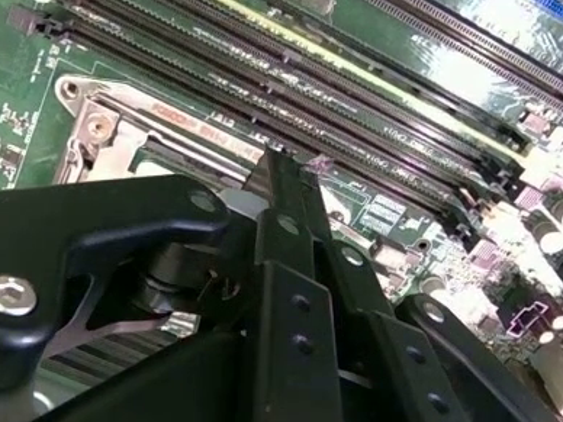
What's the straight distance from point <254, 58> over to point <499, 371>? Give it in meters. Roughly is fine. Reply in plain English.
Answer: Measured in 3D, the distance from point <254, 58> to point <499, 371> is 0.11 m.
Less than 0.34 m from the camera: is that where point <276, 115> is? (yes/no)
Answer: Yes
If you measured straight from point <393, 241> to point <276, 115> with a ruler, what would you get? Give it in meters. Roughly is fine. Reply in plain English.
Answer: The distance separating point <393, 241> and point <276, 115> is roughly 0.06 m.
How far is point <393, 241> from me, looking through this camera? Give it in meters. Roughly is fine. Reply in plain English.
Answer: The estimated depth of point <393, 241> from the camera is 0.20 m.
